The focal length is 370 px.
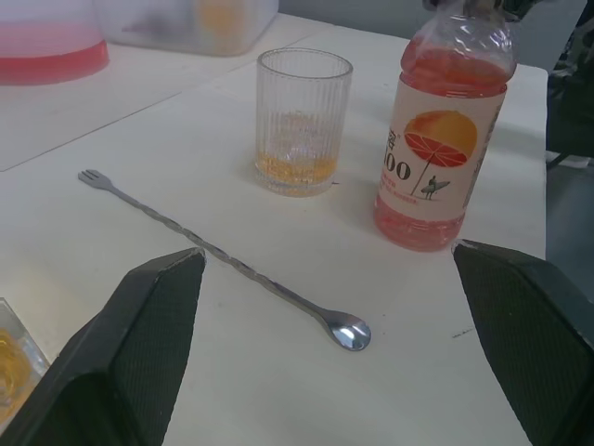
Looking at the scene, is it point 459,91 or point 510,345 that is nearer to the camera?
point 510,345

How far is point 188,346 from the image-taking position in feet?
0.281

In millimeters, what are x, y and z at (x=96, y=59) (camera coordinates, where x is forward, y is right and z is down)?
(454, -247, -202)

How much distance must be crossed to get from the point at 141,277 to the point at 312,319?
0.142m

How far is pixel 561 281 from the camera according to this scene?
0.069 m

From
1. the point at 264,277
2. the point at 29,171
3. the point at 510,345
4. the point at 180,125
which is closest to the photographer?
the point at 510,345

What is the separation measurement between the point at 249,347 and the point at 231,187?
14.5cm

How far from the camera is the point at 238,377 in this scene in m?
0.174

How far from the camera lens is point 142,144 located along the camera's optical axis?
0.335m

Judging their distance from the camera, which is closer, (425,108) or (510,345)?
(510,345)

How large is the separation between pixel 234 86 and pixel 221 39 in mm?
109

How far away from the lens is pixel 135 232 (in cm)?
24.6

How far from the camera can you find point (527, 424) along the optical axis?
70 millimetres

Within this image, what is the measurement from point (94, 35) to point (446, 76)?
438mm

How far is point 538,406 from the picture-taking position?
0.067 m

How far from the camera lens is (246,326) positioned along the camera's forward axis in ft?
0.646

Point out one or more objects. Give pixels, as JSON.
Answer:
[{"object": "glass", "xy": [303, 135]}]

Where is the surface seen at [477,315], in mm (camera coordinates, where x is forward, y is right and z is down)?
(88, 44, 23)
